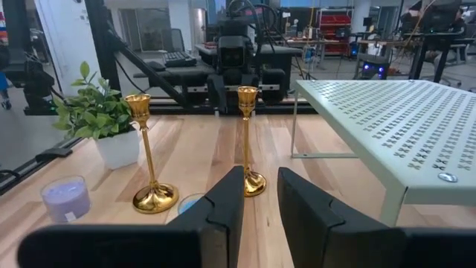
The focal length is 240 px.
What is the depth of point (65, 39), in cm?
328.4
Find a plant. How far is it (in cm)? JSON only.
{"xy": [94, 112], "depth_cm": 39.3}
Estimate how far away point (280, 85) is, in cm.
43.3
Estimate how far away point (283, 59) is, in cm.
119.7
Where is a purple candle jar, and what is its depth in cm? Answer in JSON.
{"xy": [65, 194], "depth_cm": 32.7}
